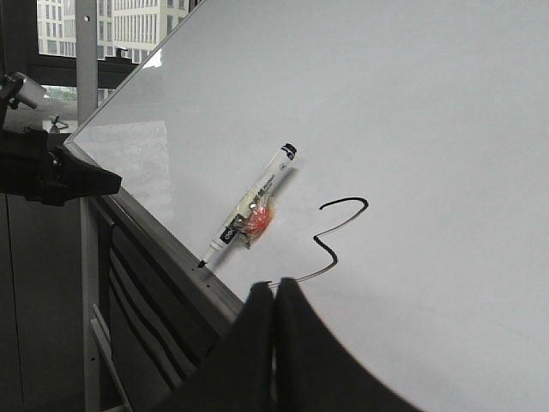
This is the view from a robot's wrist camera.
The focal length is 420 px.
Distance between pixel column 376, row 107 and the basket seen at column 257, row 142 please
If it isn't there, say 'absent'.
absent

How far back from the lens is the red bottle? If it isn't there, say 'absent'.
absent

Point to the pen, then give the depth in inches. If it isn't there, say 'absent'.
column 267, row 179, 15 in

